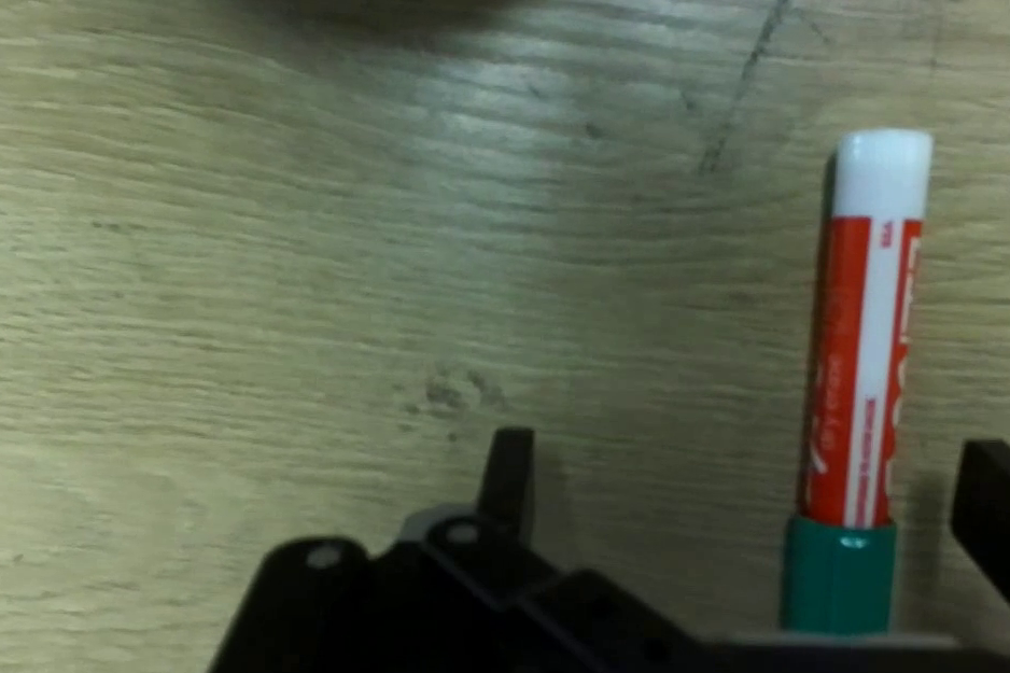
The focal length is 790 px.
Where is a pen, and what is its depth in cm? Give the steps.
Pixel: (860, 356)
Endpoints: (809, 377), (902, 385)
Apparent size = sqrt((902 - 809)**2 + (385 - 377)**2) = 93 px
Actual size ~ 1.9 cm
Distance from the camera = focal length * actual size / apparent size = 790 * 1.9 / 93 = 16.1 cm
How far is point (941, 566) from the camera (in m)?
0.177
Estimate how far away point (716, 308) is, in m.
0.174
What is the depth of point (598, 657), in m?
0.084
